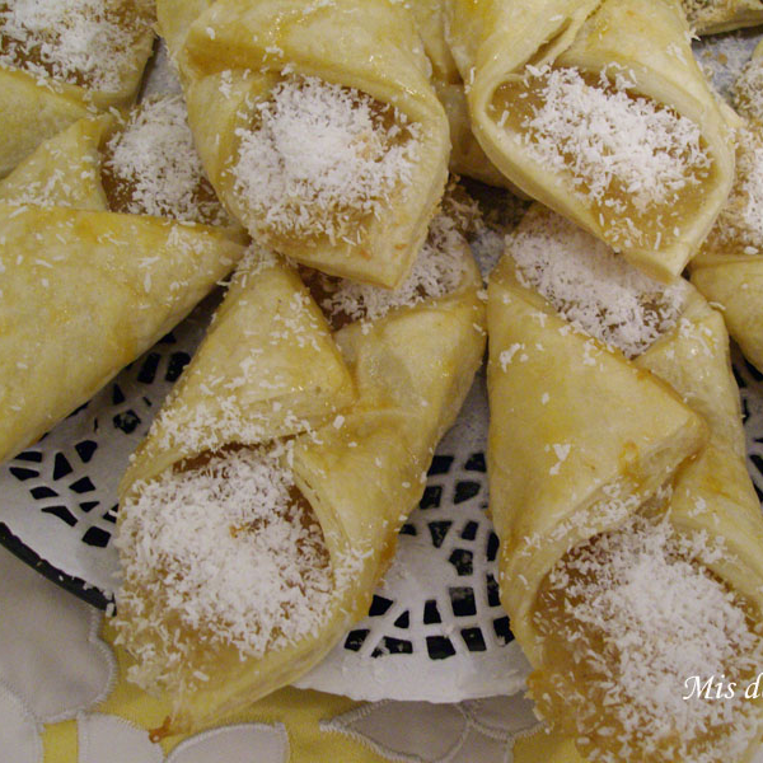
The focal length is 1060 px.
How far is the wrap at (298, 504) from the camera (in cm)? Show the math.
Opposite edges: (447, 213), (202, 729)
Physical size: about 12.5 cm
Apparent size = sqrt((447 - 202)^2 + (729 - 213)^2) = 571 px
Distance from the camera = focal length * physical size / apparent size = 1060 * 12.5 / 571 = 23.2 cm
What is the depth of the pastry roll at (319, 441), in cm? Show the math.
Opposite edges: (442, 214), (199, 729)
Physical size: about 12.4 cm
Apparent size = sqrt((442 - 199)^2 + (729 - 214)^2) = 569 px
Distance from the camera = focal length * physical size / apparent size = 1060 * 12.4 / 569 = 23.1 cm
